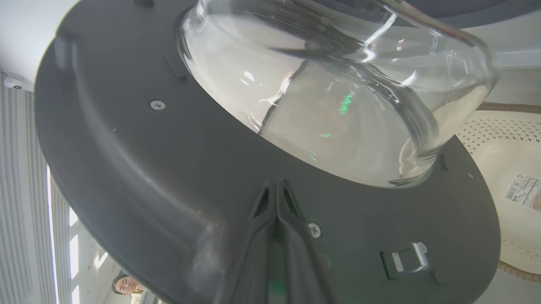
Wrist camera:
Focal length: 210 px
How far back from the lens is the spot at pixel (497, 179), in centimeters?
38 centimeters
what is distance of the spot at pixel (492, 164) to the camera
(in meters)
0.39 meters
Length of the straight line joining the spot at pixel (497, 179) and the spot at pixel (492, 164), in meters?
0.03 meters
